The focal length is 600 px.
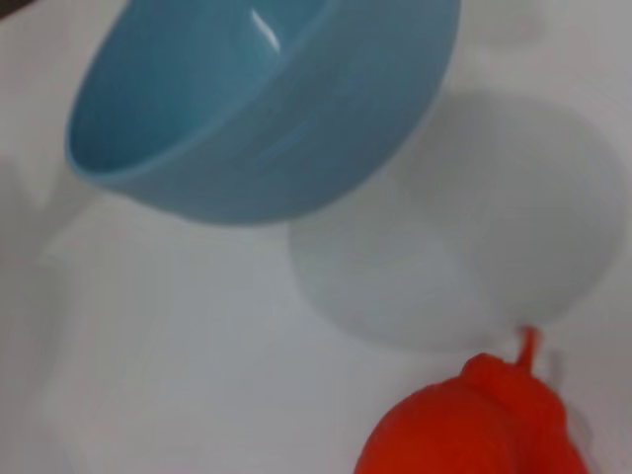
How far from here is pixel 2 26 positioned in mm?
523

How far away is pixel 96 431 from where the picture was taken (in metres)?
0.267

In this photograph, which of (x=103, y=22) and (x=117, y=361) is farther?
(x=103, y=22)

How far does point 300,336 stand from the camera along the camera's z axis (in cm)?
26.3

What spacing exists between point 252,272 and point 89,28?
29.6 cm

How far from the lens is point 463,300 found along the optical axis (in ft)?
0.817

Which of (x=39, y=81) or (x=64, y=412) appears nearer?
(x=64, y=412)

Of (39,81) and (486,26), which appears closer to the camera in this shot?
(486,26)

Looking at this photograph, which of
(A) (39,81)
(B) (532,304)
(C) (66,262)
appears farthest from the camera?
(A) (39,81)

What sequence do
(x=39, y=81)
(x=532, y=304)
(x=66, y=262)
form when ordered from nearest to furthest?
(x=532, y=304) → (x=66, y=262) → (x=39, y=81)

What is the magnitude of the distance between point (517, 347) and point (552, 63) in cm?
15.7

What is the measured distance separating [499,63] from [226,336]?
19.9 cm

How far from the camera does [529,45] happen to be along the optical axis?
1.044 feet

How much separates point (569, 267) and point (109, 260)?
23.0 centimetres

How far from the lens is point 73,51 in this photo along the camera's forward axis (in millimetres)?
460

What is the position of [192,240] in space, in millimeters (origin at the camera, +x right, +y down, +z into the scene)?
(-69, 1, 315)

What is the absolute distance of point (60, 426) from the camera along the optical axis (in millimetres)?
275

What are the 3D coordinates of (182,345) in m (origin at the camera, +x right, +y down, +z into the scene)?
(-0.065, 0.050, 0.279)

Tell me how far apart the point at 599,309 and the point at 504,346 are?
39mm

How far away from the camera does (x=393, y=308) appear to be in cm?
25.7

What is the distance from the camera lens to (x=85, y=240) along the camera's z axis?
340mm

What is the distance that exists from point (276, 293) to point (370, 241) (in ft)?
0.167

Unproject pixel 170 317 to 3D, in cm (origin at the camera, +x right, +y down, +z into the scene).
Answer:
(-7.4, 3.8, 29.1)
